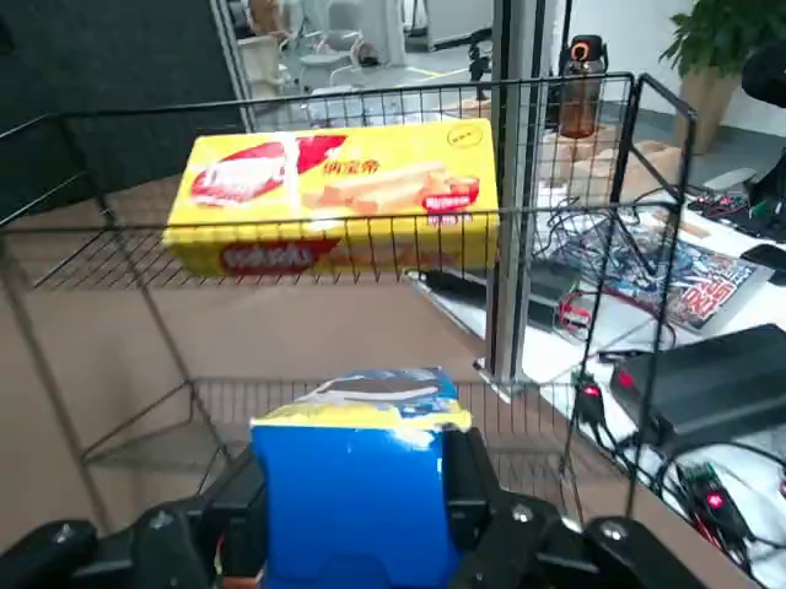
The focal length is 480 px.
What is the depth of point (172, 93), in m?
1.406
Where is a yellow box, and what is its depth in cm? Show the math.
Pixel: (397, 196)
Endpoints: (172, 206), (495, 192)
Size in the image = √((495 - 172)² + (206 - 192)²) = 323 px
True size ≈ 19.6 cm
Depth = focal length · true size / size in the image = 480 · 19.6 / 323 = 29.1 cm
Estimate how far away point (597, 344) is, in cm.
72.6
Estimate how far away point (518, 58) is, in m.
0.429
